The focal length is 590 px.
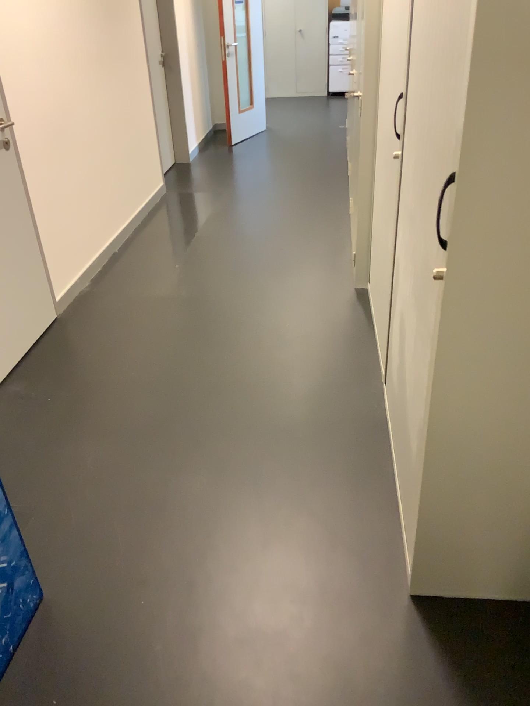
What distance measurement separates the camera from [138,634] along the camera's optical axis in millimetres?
1562

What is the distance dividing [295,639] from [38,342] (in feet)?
6.71

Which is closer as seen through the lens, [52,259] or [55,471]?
[55,471]

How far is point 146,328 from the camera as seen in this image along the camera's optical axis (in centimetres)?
305

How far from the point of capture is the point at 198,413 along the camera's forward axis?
7.87 feet

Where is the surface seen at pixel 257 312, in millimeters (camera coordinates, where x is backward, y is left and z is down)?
(-3156, 38, -182)

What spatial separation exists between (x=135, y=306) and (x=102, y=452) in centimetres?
125

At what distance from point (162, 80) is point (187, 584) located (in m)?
4.46

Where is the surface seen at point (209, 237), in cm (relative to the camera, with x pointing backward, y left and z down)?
(-414, 38, -77)

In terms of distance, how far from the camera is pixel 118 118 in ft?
13.3

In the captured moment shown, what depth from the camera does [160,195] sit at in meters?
4.97

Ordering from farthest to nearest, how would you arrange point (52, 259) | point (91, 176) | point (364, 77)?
point (91, 176), point (52, 259), point (364, 77)

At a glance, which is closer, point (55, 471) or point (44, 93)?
point (55, 471)

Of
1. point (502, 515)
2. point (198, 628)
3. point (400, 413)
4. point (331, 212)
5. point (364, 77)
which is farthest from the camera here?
point (331, 212)

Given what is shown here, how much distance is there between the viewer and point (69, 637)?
1.57 m

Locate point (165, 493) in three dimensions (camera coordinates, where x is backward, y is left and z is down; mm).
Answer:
(-2016, 338, 511)

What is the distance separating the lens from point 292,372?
262cm

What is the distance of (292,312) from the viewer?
3.13 metres

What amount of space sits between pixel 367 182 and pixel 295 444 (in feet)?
4.80

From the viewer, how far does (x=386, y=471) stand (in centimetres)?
205

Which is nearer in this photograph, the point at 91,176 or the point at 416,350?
the point at 416,350

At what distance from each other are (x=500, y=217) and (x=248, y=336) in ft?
6.34

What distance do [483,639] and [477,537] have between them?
26 cm
